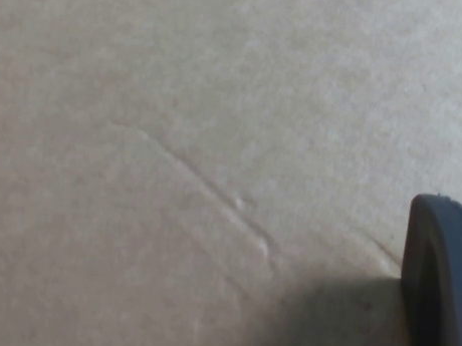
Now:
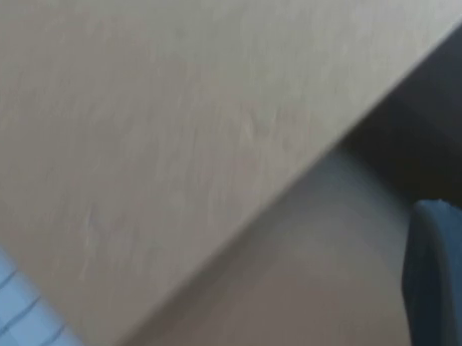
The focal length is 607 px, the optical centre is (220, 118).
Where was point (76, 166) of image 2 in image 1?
out of view
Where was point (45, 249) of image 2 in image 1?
out of view
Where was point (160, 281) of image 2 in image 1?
out of view
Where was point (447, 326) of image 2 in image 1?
on the gripper
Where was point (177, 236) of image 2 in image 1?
out of view
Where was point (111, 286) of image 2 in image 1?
out of view
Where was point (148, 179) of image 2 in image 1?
out of view
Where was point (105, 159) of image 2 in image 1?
out of view
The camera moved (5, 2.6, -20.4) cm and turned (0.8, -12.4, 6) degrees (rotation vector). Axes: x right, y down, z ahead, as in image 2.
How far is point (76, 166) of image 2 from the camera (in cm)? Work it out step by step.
Same point in image 1: out of view, so can't triangulate
Depth ≈ 30.6 cm
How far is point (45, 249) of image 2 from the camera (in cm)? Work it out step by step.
Same point in image 1: out of view, so can't triangulate
Depth ≈ 28.3 cm
